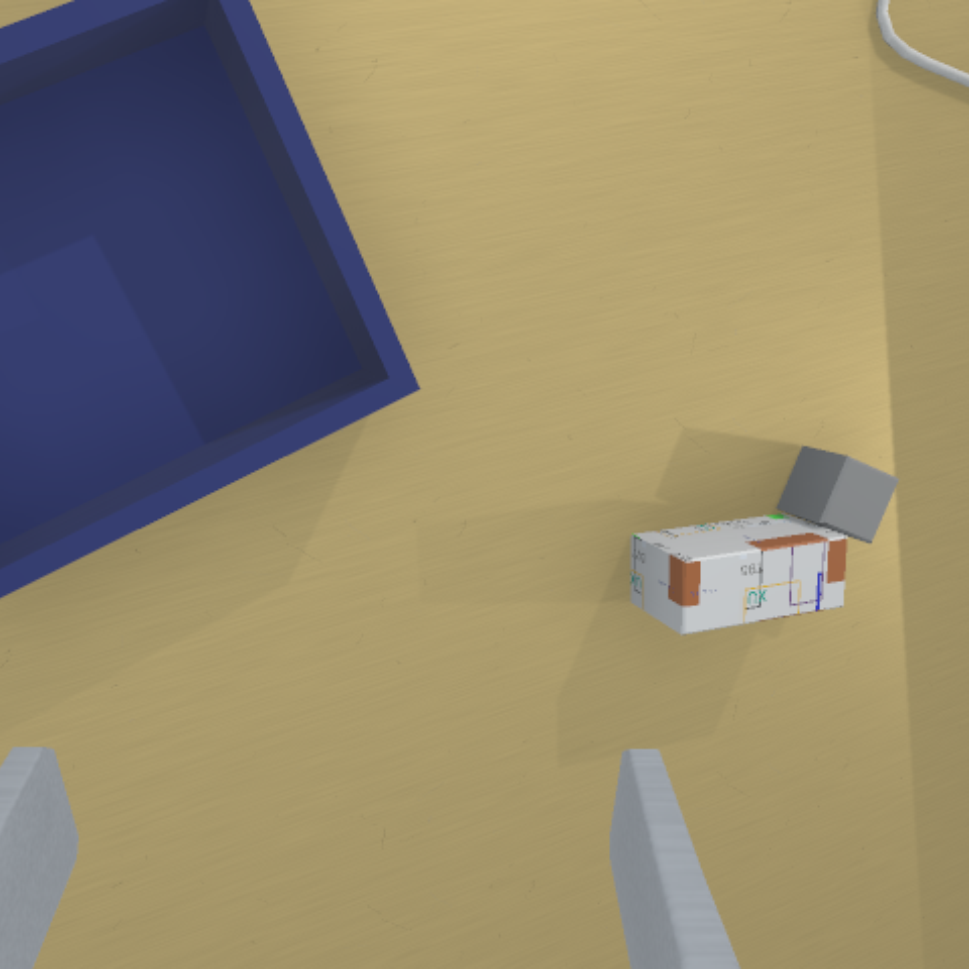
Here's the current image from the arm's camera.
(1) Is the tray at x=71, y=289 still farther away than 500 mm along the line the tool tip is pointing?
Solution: no
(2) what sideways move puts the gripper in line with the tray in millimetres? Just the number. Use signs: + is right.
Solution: -97
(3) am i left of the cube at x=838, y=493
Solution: yes
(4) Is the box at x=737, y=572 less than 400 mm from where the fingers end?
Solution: yes
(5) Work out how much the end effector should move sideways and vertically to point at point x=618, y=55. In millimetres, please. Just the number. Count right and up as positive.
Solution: [71, 56]
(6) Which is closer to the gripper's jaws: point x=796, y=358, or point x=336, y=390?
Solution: point x=336, y=390
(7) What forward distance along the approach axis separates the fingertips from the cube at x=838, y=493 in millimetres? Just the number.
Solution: 216
